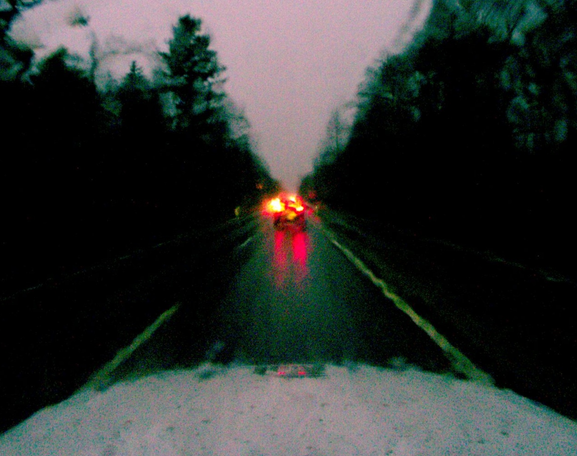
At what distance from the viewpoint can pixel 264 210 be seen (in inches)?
927

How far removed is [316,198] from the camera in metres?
49.4

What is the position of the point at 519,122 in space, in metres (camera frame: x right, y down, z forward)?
(9.56, -4.27, 18.17)

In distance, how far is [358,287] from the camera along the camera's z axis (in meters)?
7.78

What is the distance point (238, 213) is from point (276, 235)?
26.6 meters

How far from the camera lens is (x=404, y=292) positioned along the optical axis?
7.10 meters

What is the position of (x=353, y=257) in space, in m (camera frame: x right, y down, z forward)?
(1.66, 0.75, 11.42)

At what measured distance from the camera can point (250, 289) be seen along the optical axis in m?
7.66

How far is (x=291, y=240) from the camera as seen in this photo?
77.5 feet

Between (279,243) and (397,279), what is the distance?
1501cm

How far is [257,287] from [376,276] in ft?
7.94

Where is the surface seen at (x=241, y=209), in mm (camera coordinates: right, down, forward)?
(-5219, -2023, 49532)

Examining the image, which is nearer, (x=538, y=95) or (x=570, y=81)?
(x=570, y=81)

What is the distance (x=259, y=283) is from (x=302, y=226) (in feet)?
51.1

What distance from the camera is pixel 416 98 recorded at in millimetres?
28717

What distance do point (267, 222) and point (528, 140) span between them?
499 inches

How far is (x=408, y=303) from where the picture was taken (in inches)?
263

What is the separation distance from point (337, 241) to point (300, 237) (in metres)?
7.24

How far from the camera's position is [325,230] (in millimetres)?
21575
